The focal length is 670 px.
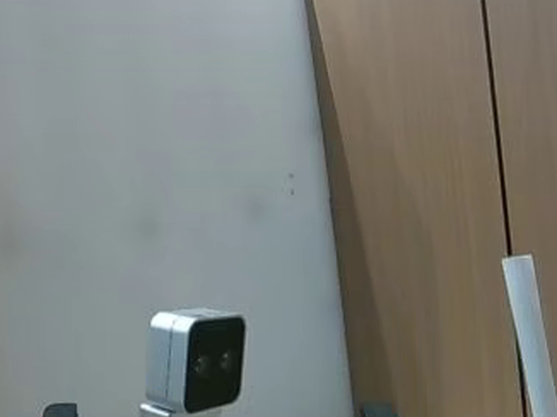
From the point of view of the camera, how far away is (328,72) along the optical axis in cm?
87.2

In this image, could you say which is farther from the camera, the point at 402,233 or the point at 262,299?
the point at 262,299

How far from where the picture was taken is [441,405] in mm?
720

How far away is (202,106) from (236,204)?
0.427 feet

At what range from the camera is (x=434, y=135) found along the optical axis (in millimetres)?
682

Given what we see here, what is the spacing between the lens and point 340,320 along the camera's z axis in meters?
0.912

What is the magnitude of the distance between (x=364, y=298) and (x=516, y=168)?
0.314 metres

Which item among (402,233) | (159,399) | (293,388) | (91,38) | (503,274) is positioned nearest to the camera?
(159,399)

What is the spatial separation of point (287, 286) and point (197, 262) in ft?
0.411

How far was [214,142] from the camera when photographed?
2.834 ft

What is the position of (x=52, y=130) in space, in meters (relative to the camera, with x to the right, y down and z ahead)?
(-0.276, -0.096, 0.802)

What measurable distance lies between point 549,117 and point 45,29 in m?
0.566

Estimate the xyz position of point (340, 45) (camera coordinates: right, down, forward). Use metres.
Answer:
(0.070, -0.191, 0.837)

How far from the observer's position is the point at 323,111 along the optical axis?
0.900m

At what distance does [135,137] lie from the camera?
2.733 ft

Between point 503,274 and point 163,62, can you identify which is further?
point 163,62

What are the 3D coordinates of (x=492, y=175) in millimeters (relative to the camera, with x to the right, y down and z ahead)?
(180, -27, 612)

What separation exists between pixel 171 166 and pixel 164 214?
0.061 m

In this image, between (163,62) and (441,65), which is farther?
(163,62)

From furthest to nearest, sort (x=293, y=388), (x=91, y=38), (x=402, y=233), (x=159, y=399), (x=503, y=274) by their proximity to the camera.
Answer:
(x=293, y=388) > (x=91, y=38) > (x=402, y=233) > (x=503, y=274) > (x=159, y=399)

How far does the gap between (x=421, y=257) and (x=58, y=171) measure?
433 mm

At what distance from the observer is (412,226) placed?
28.98 inches

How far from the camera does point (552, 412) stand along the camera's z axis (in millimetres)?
219
